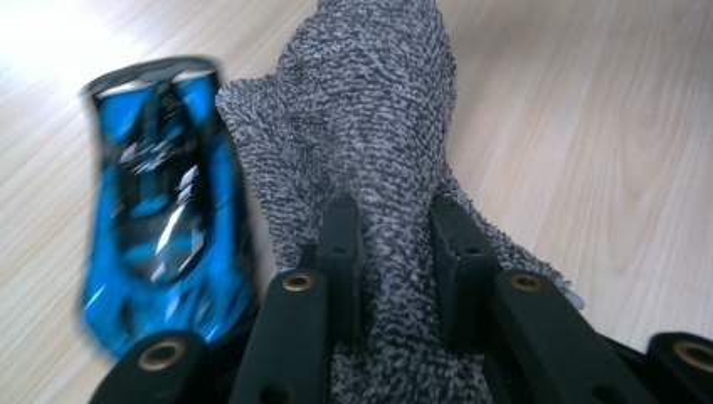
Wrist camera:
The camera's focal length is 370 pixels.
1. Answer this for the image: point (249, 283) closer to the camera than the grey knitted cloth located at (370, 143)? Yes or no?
no
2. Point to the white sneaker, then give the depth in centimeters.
no white sneaker visible
